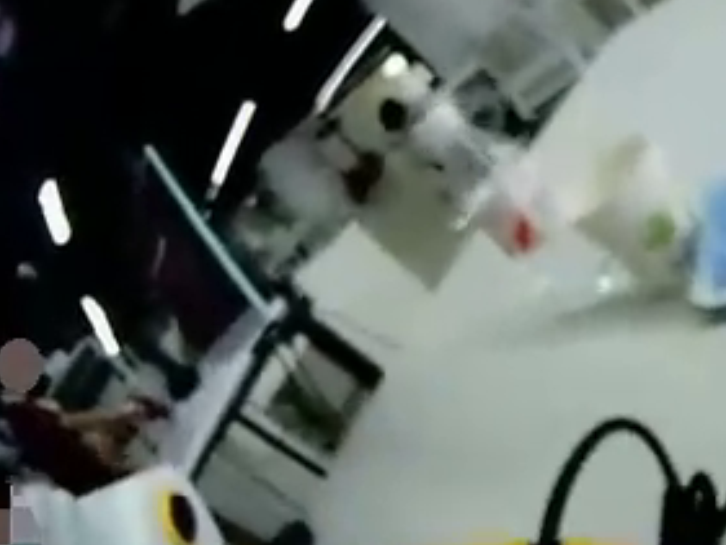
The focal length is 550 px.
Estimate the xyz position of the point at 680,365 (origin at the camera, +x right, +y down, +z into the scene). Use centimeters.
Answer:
(16.5, 5.0, 25.1)

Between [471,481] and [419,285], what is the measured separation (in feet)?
6.117

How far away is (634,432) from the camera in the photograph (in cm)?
23.8

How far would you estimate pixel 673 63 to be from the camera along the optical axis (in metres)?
0.589

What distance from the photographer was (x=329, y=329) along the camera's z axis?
82.5 cm

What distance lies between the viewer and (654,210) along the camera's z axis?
0.894ft

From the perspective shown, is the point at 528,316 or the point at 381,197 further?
the point at 381,197

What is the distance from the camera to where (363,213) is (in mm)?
5700

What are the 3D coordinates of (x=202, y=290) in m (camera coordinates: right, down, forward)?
(-0.215, 0.021, 0.709)

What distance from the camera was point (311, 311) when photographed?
0.808 m

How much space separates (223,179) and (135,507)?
20.836 ft

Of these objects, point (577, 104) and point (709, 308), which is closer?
point (709, 308)

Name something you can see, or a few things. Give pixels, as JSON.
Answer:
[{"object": "cable", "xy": [691, 502]}]

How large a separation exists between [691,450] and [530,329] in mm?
218

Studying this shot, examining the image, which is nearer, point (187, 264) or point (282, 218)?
point (187, 264)

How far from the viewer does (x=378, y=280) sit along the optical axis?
2.129m

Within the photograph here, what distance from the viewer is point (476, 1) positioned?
16.525 feet

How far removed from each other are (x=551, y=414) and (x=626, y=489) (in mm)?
96
